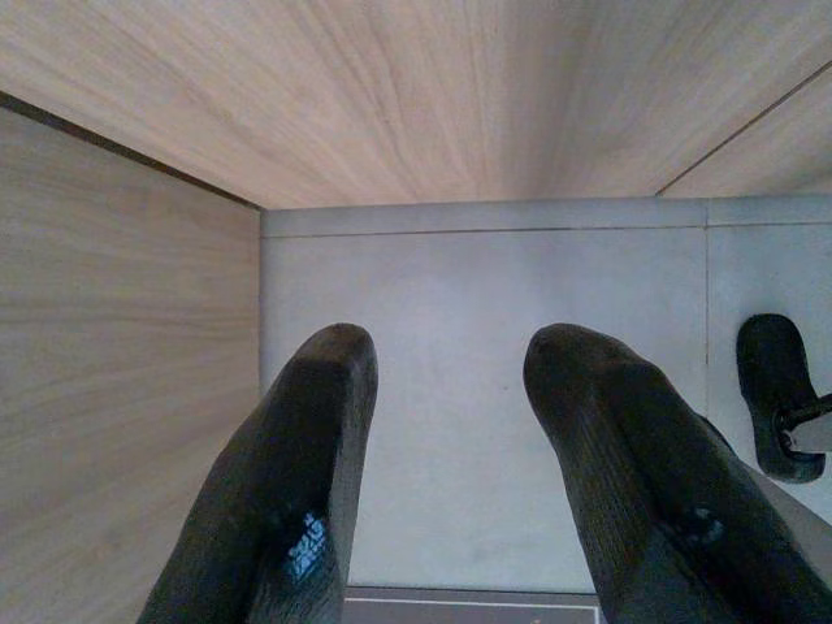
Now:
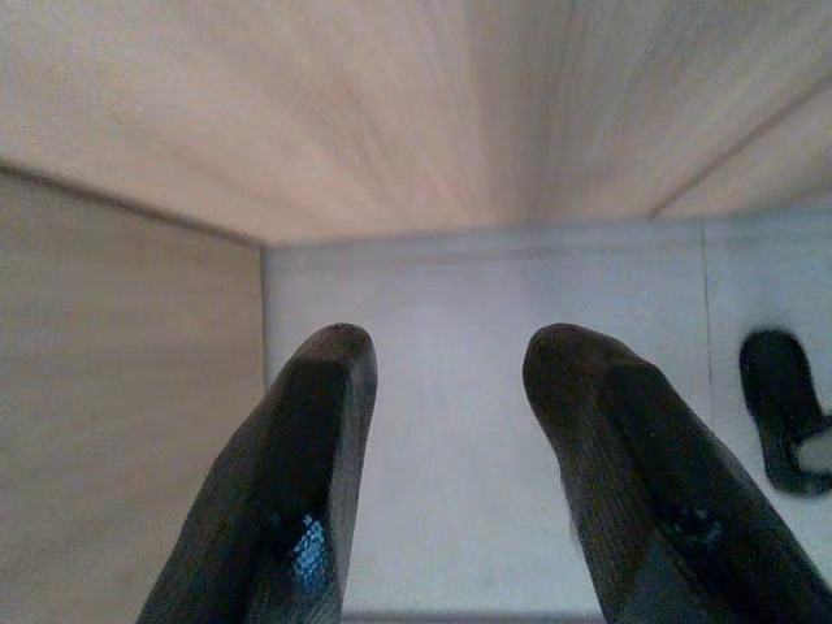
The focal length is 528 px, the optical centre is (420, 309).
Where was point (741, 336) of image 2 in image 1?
[739, 320]
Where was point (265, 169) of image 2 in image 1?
[276, 118]
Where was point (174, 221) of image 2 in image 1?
[175, 176]
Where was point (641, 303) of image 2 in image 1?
[642, 284]
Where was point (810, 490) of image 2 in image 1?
[799, 474]
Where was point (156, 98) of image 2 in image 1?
[173, 21]
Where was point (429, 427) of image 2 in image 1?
[424, 400]
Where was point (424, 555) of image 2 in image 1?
[414, 529]
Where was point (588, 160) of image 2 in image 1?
[605, 125]
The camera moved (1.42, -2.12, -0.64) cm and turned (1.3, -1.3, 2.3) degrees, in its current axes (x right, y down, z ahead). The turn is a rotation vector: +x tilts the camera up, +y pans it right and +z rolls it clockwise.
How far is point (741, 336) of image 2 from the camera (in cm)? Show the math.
In image 1: (739, 320)
Lens distortion: small
Corrected for the turn = (739, 320) rotated by (-1.3, 1.3, -2.3) degrees = (756, 319)
Disparity in y = 319 - 336 = -17 px
Pixels from centre = 319 - 309 = 10 px
Depth = (focal length · move down - pixels from centre · move ahead) / disparity = (528 · (-2.12) - 10 · (-0.64)) / (-17) = (-1119.36 - (-6.4)) / (-17) = -1112.96 / (-17) = 65.5 cm
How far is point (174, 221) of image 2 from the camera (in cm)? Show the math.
In image 1: (175, 176)
Lens distortion: small
Corrected for the turn = (175, 176) rotated by (-1.3, 1.3, -2.3) degrees = (186, 199)
Disparity in y = 199 - 221 = -22 px
Pixels from centre = 199 - 309 = -110 px
Depth = (focal length · move down - pixels from centre · move ahead) / disparity = (528 · (-2.12) - (-110) · (-0.64)) / (-22) = (-1119.36 - 70.4) / (-22) = -1189.76 / (-22) = 54.1 cm
